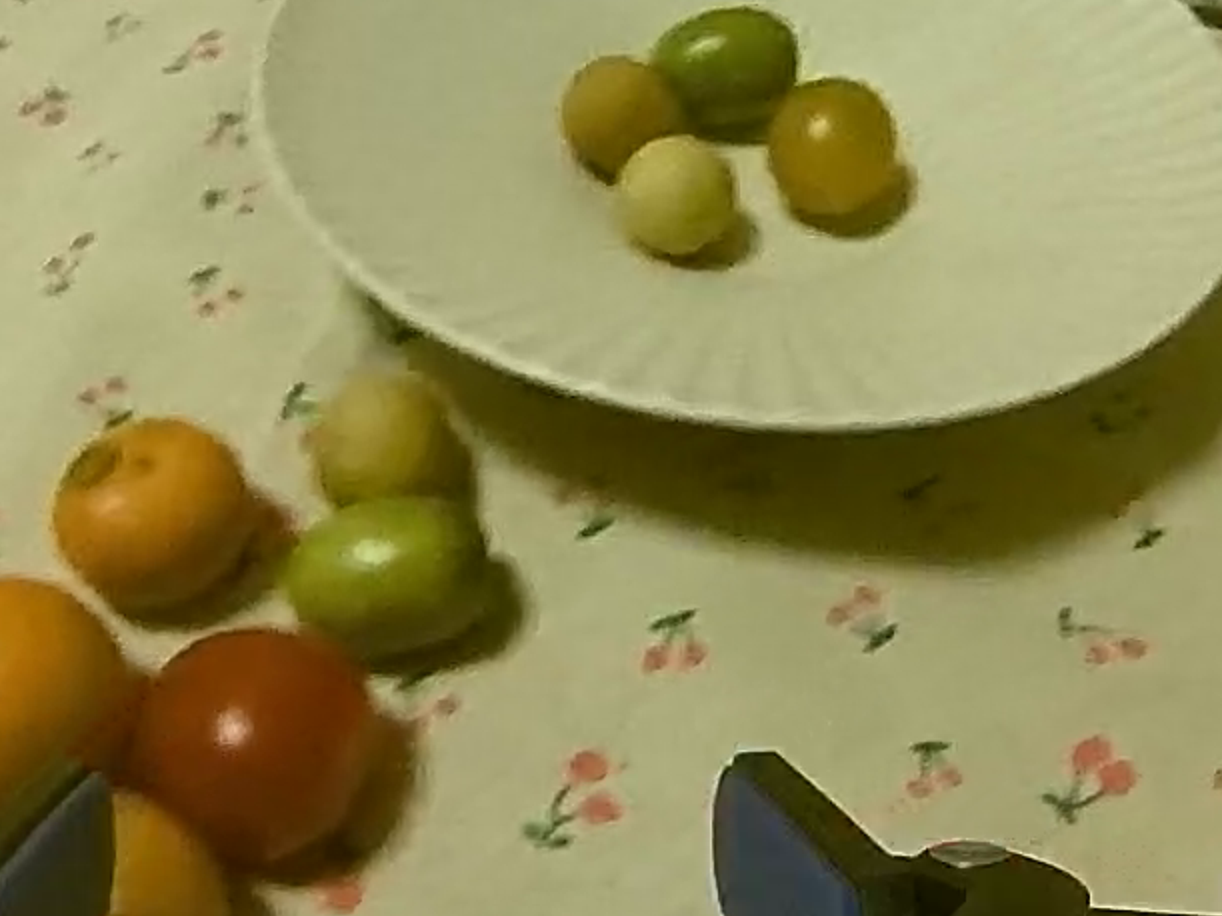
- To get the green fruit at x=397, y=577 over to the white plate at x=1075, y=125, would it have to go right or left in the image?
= right
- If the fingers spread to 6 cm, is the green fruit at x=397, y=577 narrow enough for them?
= yep
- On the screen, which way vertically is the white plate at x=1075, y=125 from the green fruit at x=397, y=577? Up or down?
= up
